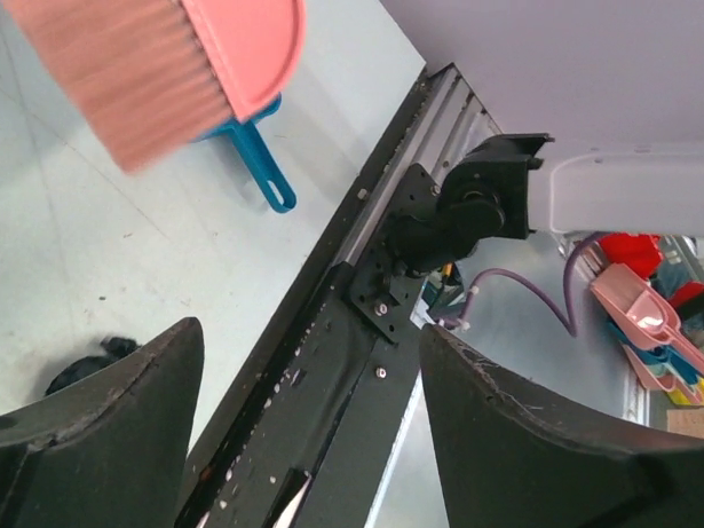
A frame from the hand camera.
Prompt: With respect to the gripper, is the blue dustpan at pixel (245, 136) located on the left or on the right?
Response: left

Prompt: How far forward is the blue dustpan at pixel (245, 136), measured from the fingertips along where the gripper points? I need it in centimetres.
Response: 23.8

